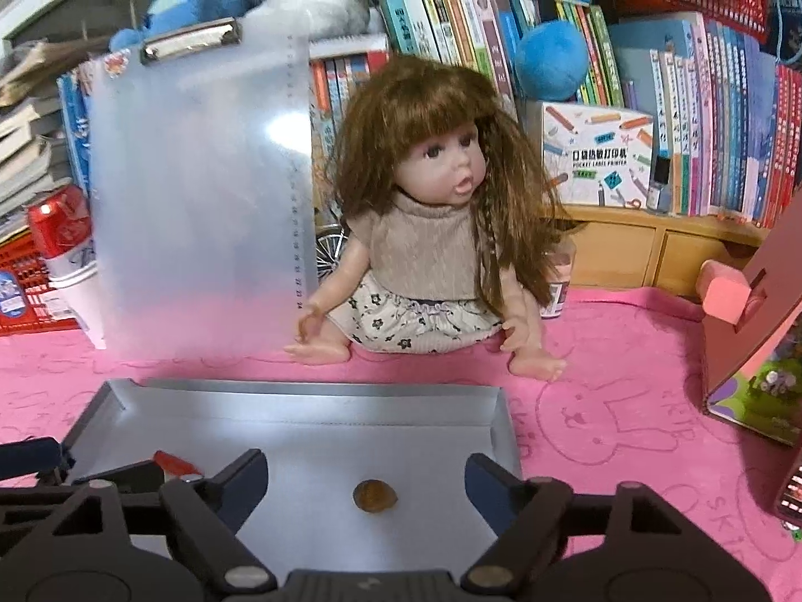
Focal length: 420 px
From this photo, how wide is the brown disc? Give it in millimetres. 25 millimeters
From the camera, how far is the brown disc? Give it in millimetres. 225 millimeters
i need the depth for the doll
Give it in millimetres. 295 millimeters
